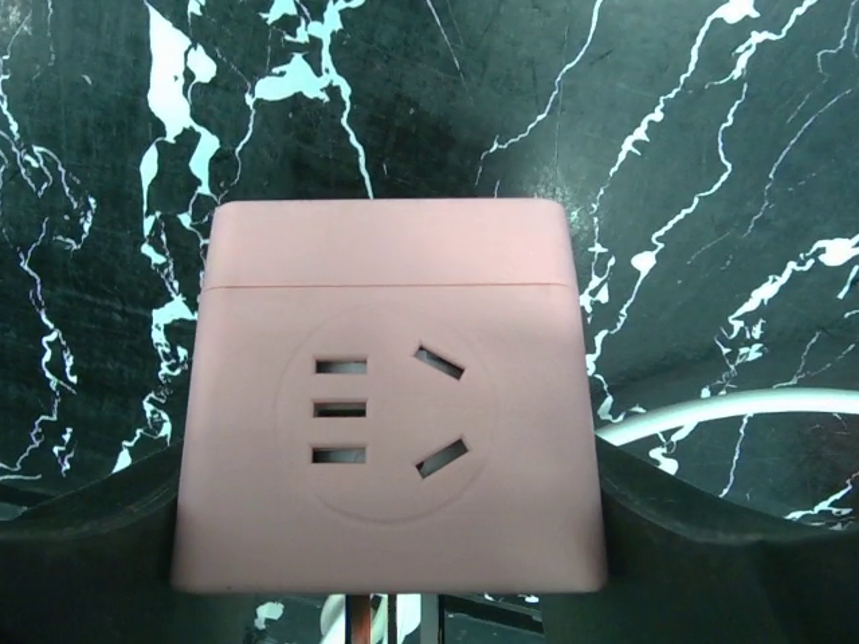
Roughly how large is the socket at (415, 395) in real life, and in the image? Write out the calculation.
Physical span: about 5.7 cm
Endpoints: (189, 395), (588, 395)
Span in the image = 588 - 189 = 399 px
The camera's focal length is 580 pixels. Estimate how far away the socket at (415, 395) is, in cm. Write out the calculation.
Distance from the camera = focal length * physical span / span in the image = 580 * 5.7 / 399 = 8.3 cm
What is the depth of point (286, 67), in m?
0.148
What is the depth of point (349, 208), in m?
0.094
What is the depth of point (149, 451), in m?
0.225
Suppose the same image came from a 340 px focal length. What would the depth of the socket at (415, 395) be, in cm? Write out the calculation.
Distance from the camera = focal length * physical span / span in the image = 340 * 5.7 / 399 = 4.9 cm
